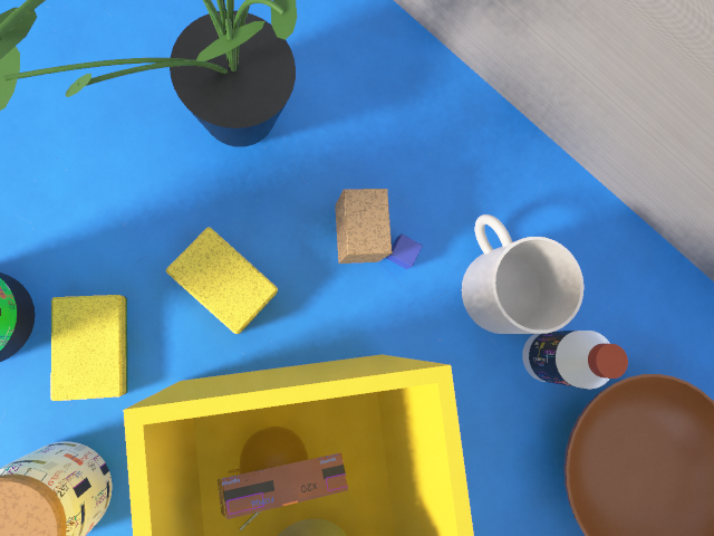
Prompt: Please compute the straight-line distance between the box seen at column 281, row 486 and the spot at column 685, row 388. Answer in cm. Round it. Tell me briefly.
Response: roughly 43 centimetres

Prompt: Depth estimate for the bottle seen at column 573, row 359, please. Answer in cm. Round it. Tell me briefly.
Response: Roughly 51 centimetres from the viewpoint.

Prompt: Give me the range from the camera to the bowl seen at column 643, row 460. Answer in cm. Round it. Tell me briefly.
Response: 61 centimetres, roughly.

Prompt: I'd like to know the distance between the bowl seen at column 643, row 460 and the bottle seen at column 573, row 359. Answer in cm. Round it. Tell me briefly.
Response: roughly 19 centimetres

